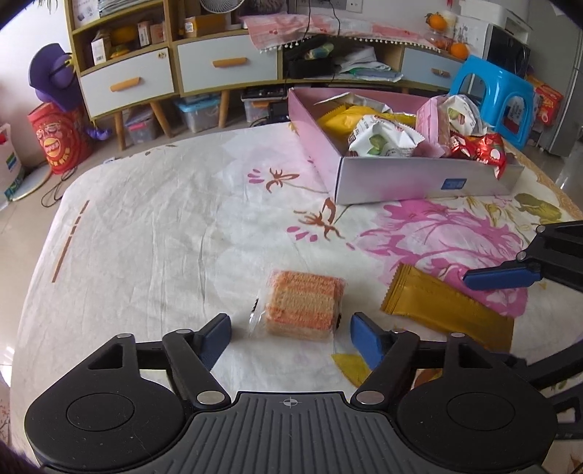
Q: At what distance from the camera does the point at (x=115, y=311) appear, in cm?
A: 16.3
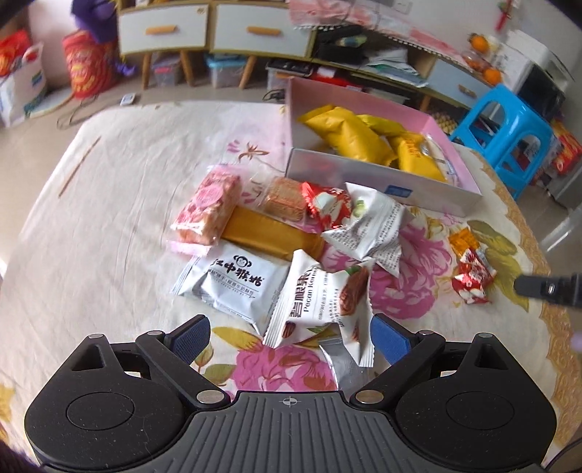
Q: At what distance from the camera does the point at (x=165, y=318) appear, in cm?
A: 18.9
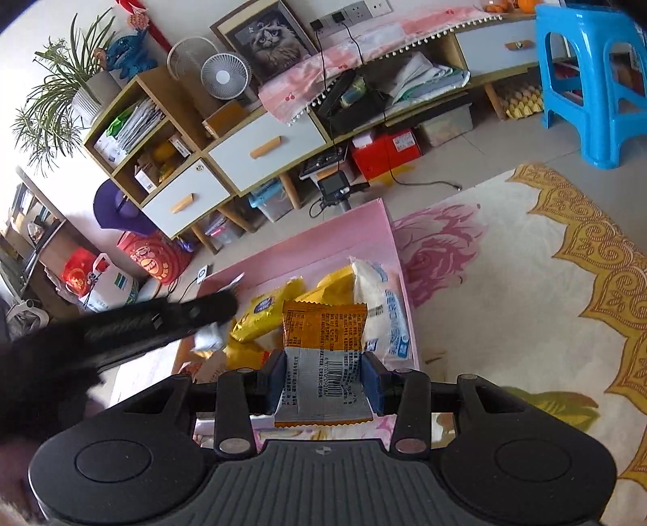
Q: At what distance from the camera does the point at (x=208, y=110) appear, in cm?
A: 90.6
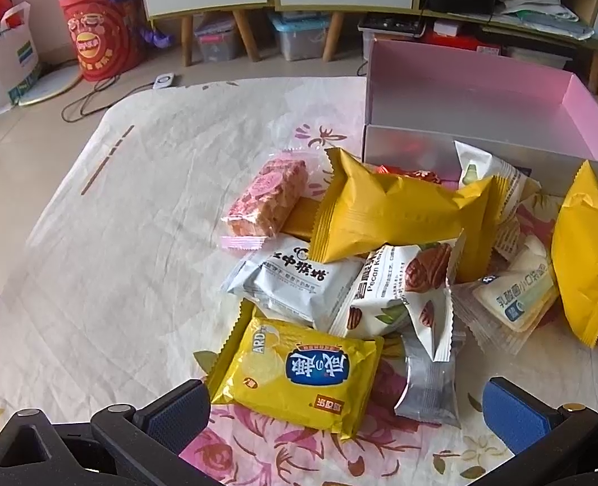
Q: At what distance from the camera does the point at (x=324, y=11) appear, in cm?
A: 110.9
